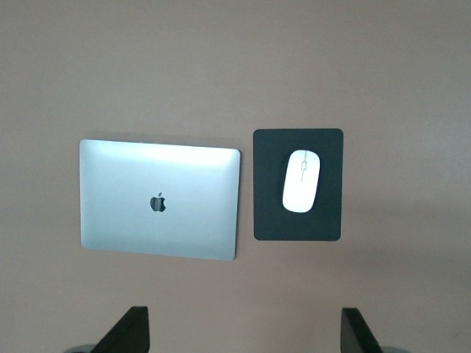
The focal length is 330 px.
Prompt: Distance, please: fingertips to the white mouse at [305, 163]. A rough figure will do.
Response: 44 cm

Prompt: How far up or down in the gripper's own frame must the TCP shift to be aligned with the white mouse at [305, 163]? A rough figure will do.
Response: up: 9 cm

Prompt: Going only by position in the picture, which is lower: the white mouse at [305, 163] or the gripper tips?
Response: the gripper tips

